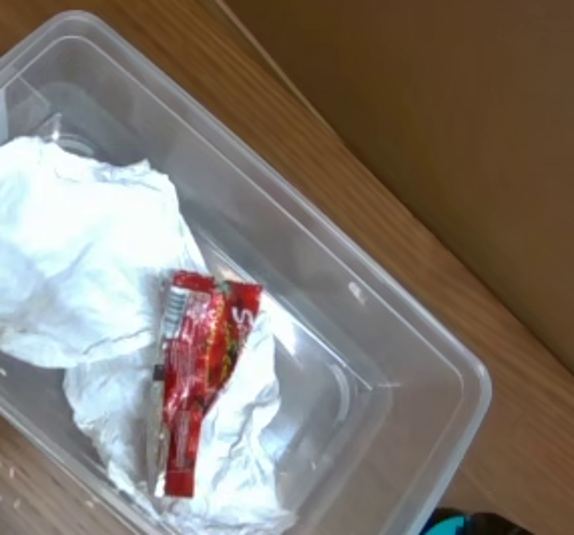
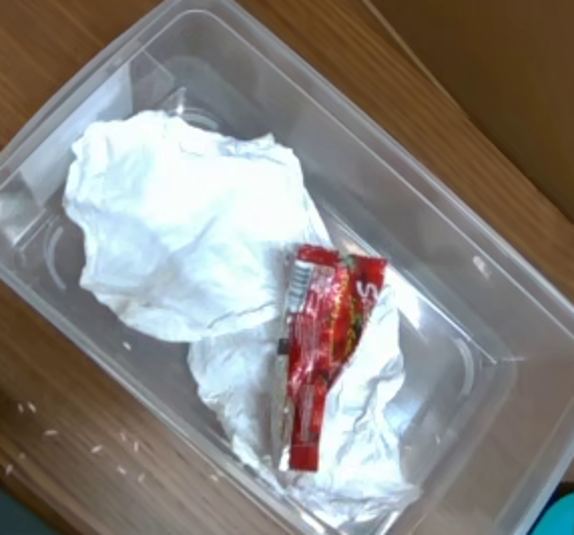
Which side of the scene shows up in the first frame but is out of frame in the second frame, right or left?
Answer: right
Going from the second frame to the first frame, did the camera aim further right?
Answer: yes
